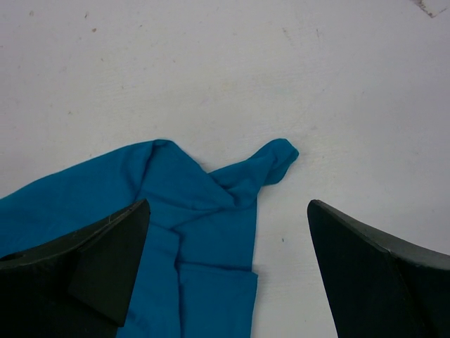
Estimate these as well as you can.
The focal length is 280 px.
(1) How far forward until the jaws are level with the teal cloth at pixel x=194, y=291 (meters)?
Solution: 0.027 metres
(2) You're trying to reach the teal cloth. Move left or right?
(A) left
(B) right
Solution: A
